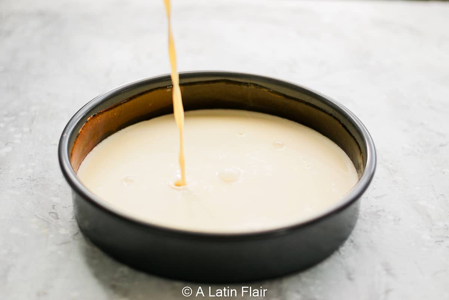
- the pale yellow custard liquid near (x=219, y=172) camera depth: 625 millimetres
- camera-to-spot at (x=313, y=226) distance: 510 millimetres
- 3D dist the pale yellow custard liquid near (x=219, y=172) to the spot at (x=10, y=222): 168 millimetres
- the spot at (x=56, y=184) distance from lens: 634 millimetres
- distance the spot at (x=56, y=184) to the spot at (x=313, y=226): 234 millimetres
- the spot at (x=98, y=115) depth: 640 millimetres
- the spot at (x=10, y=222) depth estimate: 587 millimetres
